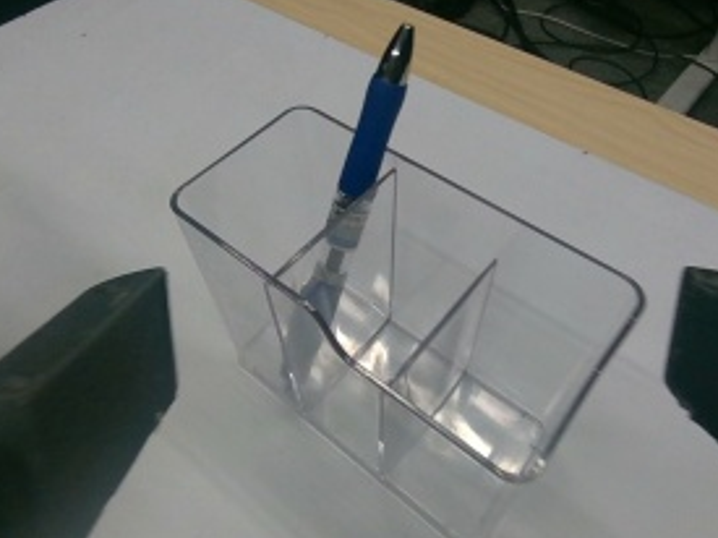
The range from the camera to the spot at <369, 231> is 7.9 in.
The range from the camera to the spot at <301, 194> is 8.5 in.
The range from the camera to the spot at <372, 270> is 8.8 in.
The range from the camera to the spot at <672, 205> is 11.6 in.
